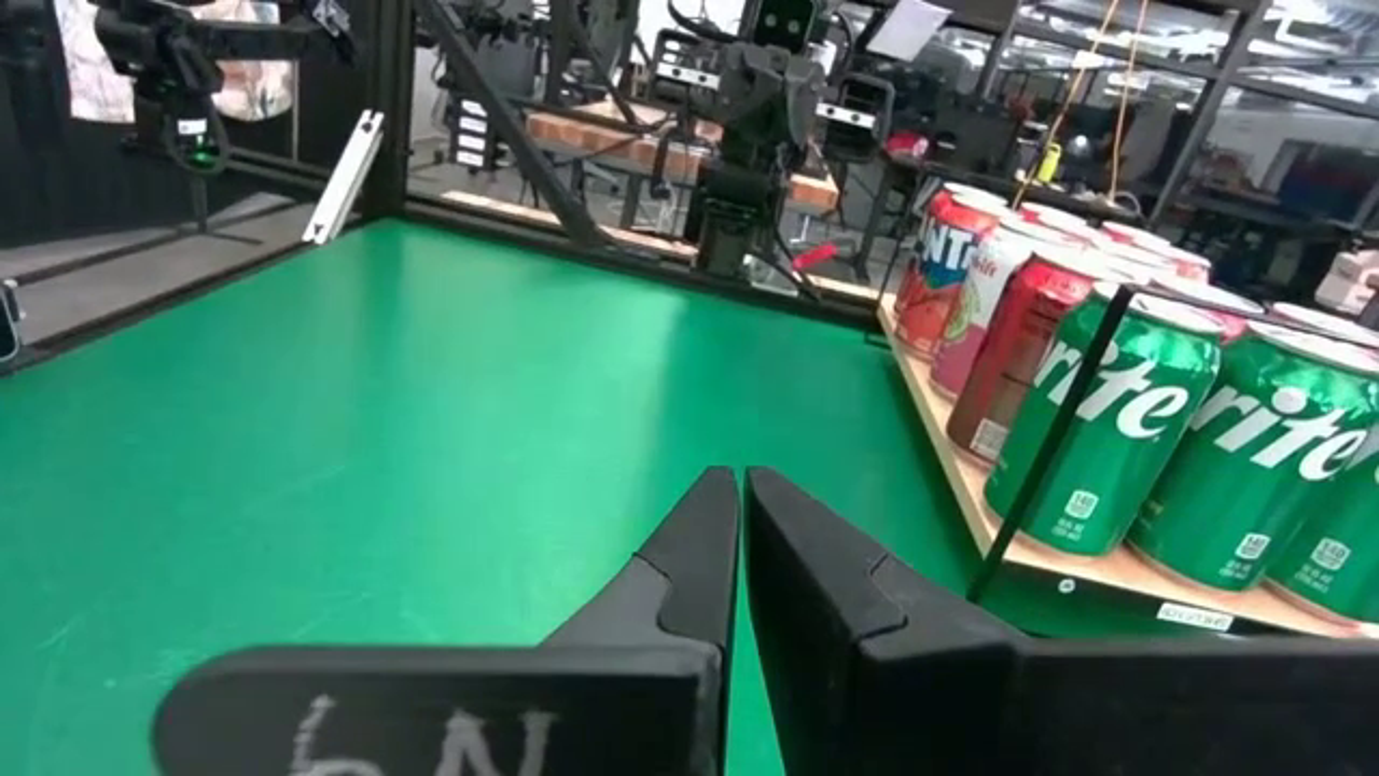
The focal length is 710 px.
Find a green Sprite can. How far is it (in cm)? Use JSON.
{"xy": [1285, 417], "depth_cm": 30.5}
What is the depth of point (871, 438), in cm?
50.7
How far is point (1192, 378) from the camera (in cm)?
30.8
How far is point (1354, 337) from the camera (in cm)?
31.7
